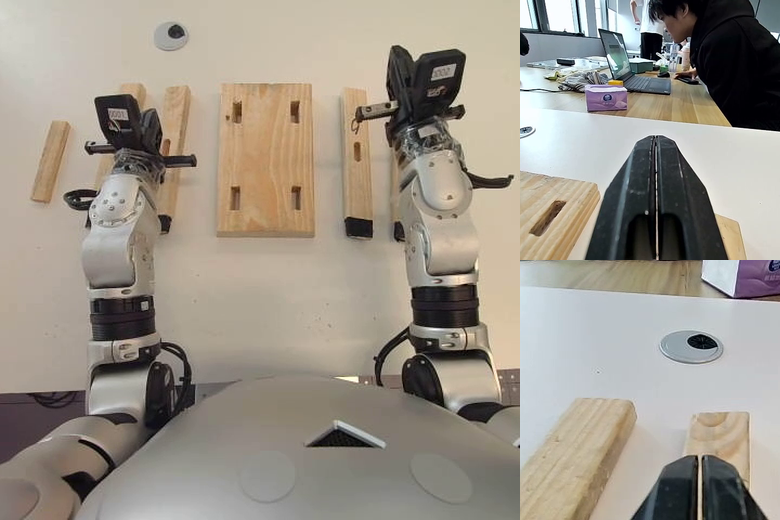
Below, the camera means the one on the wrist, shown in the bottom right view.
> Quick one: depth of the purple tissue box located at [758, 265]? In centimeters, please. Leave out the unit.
42
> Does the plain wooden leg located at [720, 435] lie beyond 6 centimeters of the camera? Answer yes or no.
Yes
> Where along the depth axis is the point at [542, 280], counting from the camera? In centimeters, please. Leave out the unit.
48
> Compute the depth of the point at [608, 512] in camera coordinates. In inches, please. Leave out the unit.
6
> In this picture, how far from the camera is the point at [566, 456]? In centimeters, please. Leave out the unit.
15
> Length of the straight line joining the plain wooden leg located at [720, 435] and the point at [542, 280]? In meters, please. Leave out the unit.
0.42
